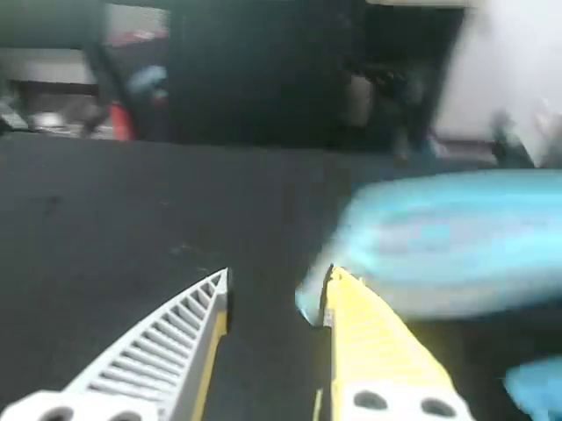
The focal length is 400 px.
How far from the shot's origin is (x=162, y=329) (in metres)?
0.099

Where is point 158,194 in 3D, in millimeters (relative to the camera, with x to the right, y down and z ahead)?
(-129, -13, 459)

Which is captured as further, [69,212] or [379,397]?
[69,212]

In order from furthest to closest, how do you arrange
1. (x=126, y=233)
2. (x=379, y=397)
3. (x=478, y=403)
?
(x=126, y=233) → (x=478, y=403) → (x=379, y=397)

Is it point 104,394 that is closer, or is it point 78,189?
point 104,394

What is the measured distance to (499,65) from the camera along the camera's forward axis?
1506 millimetres

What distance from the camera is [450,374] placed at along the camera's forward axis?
283mm

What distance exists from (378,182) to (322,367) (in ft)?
0.747

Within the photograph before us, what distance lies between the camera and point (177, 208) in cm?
43.9

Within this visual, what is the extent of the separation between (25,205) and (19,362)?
21.3 cm

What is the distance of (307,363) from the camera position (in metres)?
0.294

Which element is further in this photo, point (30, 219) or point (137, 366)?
point (30, 219)

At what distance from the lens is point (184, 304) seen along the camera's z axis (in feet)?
0.368

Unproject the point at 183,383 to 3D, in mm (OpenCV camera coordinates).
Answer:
(-18, 37, 84)

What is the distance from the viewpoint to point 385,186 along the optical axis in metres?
0.443

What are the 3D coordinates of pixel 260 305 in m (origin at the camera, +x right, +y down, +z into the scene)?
(-0.009, 0.084, 0.335)

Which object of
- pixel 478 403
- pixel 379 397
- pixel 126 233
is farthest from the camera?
pixel 126 233

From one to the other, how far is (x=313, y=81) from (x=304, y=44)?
2.50 inches

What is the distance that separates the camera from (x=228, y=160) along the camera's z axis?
0.502 m

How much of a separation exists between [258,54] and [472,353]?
0.529 m

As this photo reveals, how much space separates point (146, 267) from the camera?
37.7 centimetres

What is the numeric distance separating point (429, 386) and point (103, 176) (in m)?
0.486

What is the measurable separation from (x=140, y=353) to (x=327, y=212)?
34.0cm
